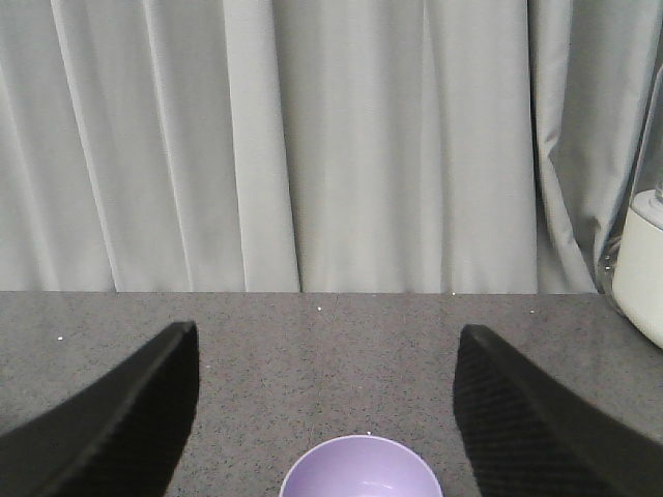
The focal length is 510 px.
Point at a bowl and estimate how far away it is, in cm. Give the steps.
Location: (353, 465)
Endpoints: (292, 465), (428, 465)
Size in pixels = 428 - 292 = 136 px
Real size ~ 12.0 cm
Depth = focal length * real size / size in pixels = 510 * 12.0 / 136 = 45.0 cm
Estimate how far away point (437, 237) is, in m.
0.804
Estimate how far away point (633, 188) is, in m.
0.713
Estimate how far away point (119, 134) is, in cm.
78.1
